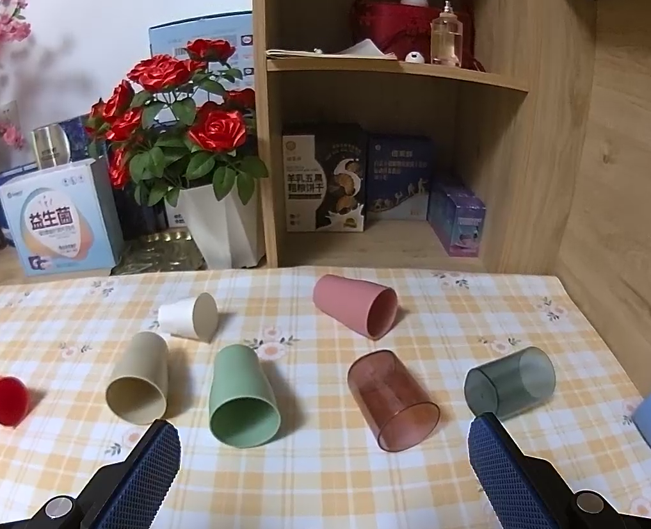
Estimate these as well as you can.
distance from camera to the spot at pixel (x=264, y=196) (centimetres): 62
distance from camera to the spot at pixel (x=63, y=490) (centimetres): 30
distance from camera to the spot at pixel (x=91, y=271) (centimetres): 76
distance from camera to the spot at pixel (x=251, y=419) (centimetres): 40
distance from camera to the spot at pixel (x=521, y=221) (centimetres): 65
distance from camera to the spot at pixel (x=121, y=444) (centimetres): 36
